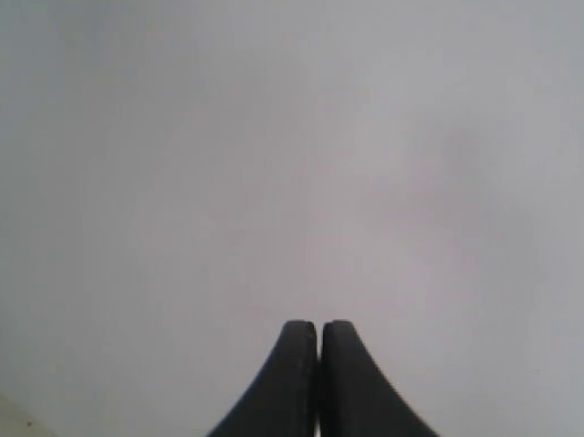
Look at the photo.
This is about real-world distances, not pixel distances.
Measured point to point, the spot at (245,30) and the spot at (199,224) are 8.8 inches apart.
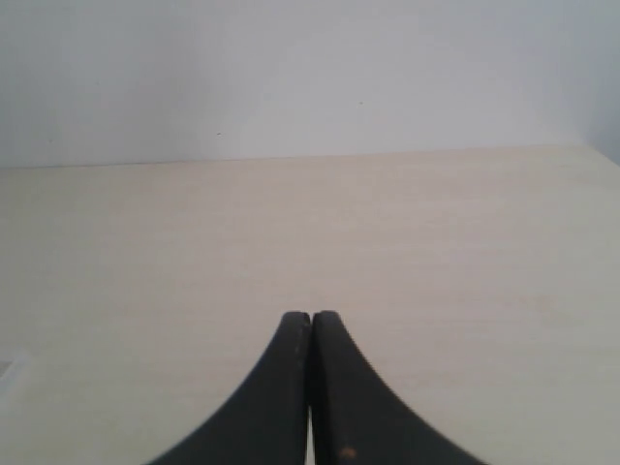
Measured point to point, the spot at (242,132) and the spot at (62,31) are 10.4 inches apart.
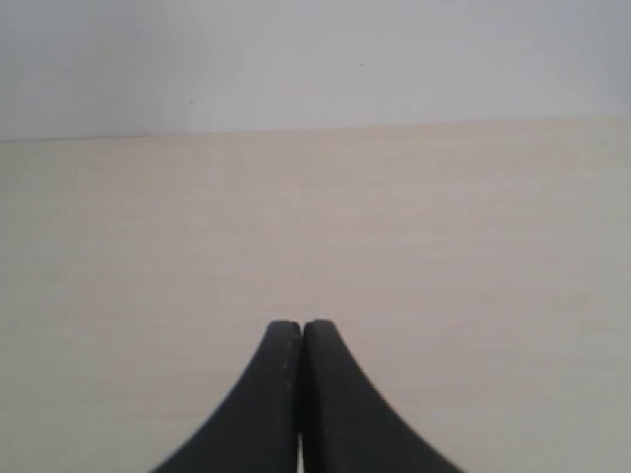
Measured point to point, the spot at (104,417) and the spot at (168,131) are 17.3 inches apart.
